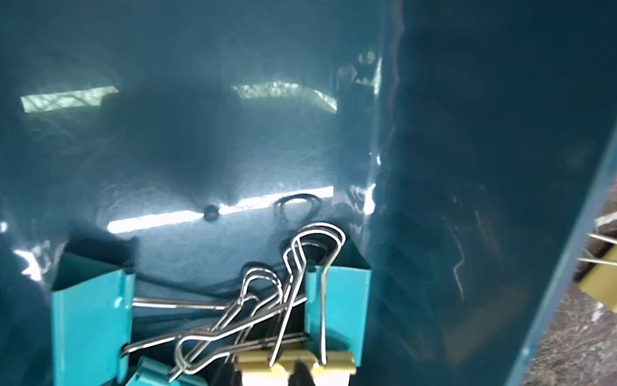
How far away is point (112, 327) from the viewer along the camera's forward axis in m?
0.114

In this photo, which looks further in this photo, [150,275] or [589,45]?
[150,275]

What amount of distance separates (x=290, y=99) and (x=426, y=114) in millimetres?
45

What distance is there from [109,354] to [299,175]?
94 mm

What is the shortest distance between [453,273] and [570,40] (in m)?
0.071

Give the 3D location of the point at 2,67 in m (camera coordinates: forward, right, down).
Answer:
(0.079, -0.082, -0.031)

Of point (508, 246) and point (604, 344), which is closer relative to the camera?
point (508, 246)

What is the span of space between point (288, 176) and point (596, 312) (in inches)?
10.33

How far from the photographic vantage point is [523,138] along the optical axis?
0.091 m

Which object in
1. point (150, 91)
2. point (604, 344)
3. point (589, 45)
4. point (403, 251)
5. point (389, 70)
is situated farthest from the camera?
point (604, 344)

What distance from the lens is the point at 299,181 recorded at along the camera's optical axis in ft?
0.420

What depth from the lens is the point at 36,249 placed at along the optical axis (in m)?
0.103

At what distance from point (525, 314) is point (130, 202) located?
4.82 inches

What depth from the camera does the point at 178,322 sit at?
0.449ft

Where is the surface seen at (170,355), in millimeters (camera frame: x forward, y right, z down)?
(135, -58, 64)

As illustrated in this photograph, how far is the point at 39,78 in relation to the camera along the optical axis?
0.084 meters

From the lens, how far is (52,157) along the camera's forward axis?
0.093m

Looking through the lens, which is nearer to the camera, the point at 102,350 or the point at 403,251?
the point at 102,350

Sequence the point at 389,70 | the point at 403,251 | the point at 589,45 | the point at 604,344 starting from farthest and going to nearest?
the point at 604,344
the point at 403,251
the point at 389,70
the point at 589,45

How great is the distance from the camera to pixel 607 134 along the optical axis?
75 mm

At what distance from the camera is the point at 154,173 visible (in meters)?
0.107

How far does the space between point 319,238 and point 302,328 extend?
0.124 ft

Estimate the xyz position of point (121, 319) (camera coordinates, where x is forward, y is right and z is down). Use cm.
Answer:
(11.5, -6.8, 4.3)
